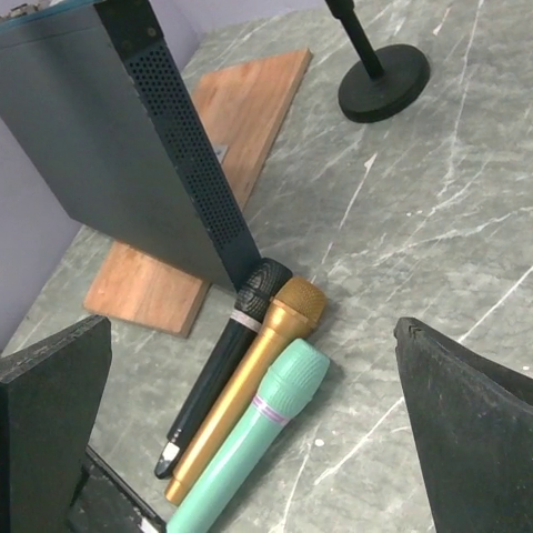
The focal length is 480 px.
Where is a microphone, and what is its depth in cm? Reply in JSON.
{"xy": [272, 274], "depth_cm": 47.3}
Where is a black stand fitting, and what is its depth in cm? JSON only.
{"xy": [383, 83], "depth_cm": 54.9}
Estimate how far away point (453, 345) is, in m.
0.114
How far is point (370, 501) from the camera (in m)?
0.359
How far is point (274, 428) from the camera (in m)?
0.403
